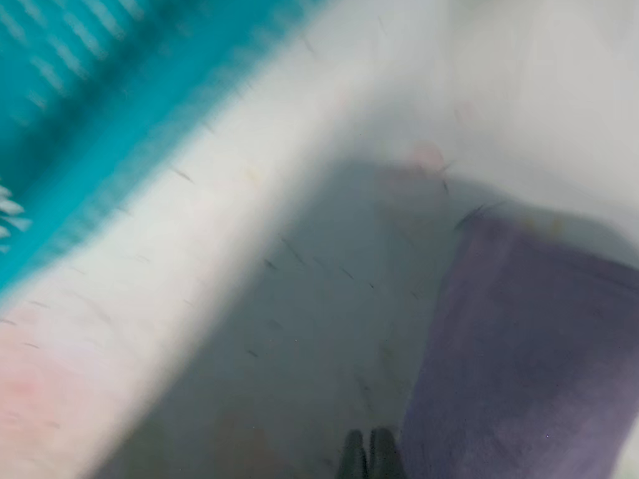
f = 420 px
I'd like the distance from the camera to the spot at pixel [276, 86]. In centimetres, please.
22.0
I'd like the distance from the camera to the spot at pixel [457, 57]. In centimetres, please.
19.6
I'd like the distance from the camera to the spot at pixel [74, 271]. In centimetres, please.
26.8
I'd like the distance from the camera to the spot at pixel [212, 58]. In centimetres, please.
12.1
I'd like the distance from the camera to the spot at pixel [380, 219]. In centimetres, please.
21.9
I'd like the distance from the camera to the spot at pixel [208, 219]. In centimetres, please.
24.1
